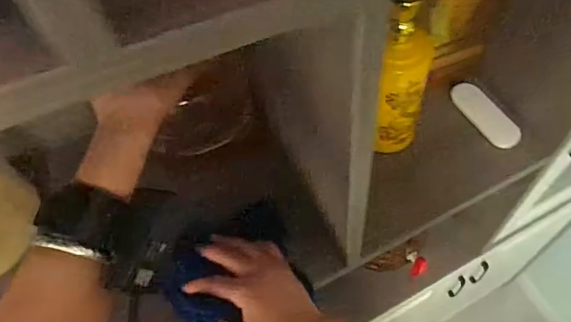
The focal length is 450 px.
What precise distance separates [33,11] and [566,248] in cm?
199.6

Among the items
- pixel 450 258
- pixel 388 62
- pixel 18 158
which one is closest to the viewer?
pixel 388 62

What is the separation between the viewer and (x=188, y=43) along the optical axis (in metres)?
0.18

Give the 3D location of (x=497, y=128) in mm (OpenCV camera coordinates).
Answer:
(299, -45, 587)

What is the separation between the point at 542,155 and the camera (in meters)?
0.57

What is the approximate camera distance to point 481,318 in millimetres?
2013

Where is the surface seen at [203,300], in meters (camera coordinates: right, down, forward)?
(-0.083, 0.147, 0.496)

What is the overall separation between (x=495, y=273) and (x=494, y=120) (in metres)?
1.54

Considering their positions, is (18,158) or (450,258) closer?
(18,158)

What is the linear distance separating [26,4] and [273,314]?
36.5cm

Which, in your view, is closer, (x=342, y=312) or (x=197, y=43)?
(x=197, y=43)

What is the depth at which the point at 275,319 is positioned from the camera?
44.6cm

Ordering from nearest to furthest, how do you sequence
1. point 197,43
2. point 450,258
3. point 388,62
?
point 197,43
point 388,62
point 450,258

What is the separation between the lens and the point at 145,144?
0.37 m

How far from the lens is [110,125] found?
0.37 meters

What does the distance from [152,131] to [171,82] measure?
4.5 centimetres

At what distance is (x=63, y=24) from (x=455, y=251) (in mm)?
924

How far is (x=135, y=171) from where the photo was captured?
361 millimetres

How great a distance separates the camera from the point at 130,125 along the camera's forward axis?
37.3 centimetres

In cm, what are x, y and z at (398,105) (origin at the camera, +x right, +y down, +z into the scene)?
(13.2, -6.4, 50.0)

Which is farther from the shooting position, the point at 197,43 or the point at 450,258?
the point at 450,258

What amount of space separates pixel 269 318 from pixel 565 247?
1.70m
